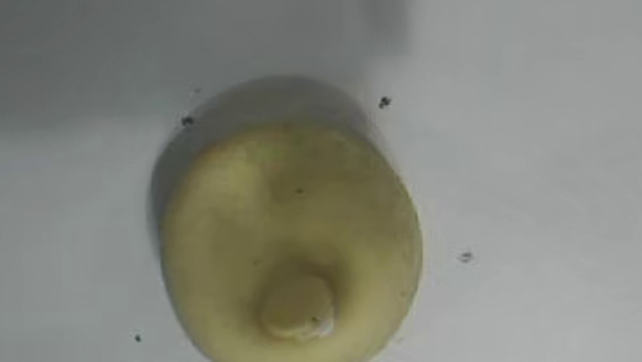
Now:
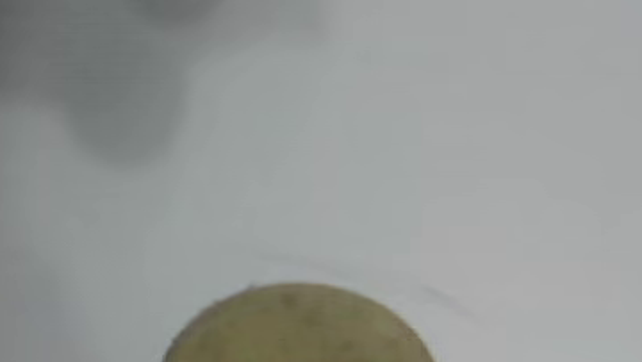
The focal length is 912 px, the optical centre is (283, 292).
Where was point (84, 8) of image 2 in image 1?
out of view
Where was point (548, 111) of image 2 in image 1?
out of view
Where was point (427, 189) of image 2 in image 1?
out of view
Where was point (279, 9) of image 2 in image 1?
out of view
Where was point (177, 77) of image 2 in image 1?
out of view
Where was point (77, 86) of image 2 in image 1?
out of view
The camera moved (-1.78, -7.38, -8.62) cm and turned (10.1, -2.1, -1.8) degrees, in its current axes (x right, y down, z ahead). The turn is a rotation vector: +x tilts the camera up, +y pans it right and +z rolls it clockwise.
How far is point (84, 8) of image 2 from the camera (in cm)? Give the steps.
Match in image 1: out of view, so can't triangulate
Depth by eye ≈ 30.3 cm
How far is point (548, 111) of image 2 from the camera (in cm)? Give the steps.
Match in image 1: out of view, so can't triangulate
Depth by eye ≈ 29.9 cm
